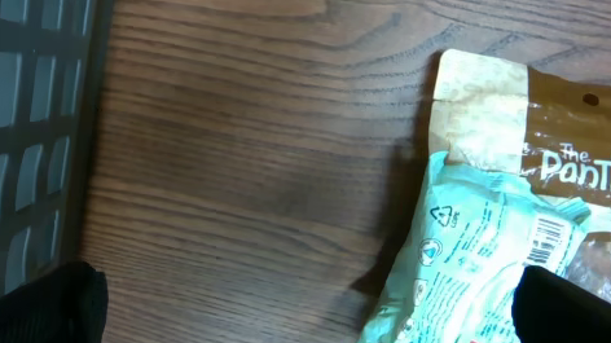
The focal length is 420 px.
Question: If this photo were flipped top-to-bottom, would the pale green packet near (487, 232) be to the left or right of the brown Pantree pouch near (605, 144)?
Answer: Left

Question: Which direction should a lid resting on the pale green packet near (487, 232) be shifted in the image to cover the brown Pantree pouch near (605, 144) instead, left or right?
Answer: Right

